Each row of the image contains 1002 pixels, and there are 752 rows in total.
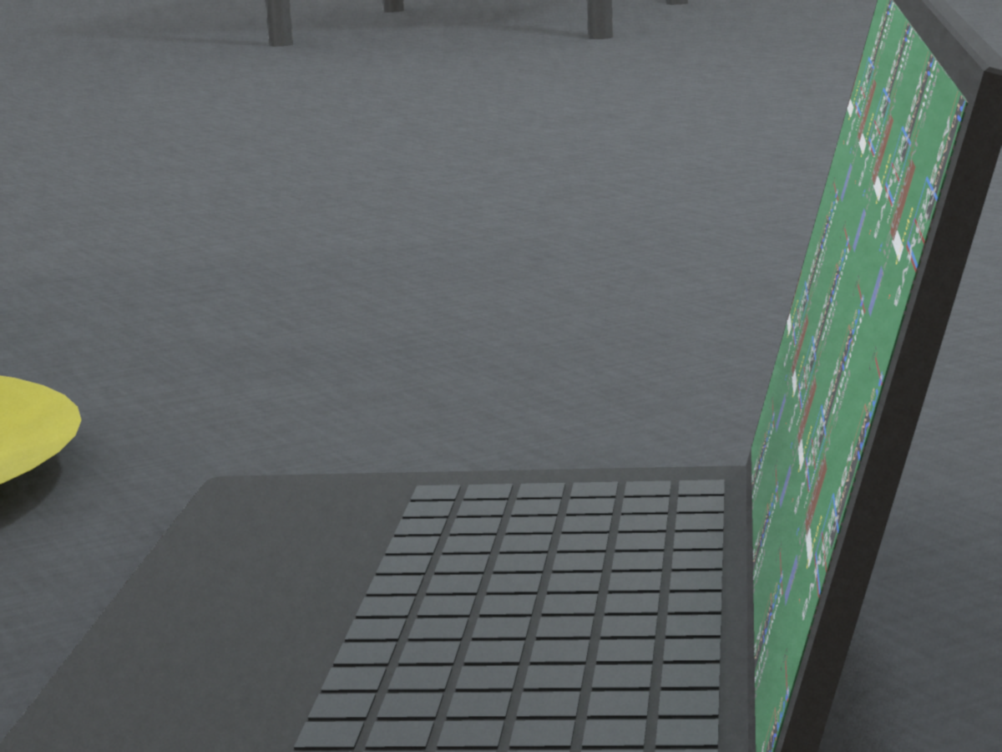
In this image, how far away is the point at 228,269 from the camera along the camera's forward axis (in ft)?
4.12

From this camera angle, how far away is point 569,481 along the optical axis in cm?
78.5

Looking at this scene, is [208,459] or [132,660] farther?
[208,459]

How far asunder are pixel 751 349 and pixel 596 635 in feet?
1.27

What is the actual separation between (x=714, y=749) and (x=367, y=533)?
213 millimetres

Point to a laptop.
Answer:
[583,555]

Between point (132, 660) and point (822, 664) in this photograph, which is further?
point (132, 660)

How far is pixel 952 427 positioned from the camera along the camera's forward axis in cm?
86.7

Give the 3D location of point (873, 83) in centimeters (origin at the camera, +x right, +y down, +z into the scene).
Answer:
(11.6, -9.1, 67.5)

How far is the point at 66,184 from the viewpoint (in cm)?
159.1

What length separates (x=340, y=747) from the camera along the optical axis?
1.869 ft

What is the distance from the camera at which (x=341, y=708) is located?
594mm

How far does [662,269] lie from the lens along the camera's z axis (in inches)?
46.82

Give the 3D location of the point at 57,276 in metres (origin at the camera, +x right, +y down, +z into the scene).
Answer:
(-0.258, -0.058, 1.262)

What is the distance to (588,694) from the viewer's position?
0.60m

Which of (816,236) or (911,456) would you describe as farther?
(911,456)

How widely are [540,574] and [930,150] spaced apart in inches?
9.43

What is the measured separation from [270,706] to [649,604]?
0.12 metres
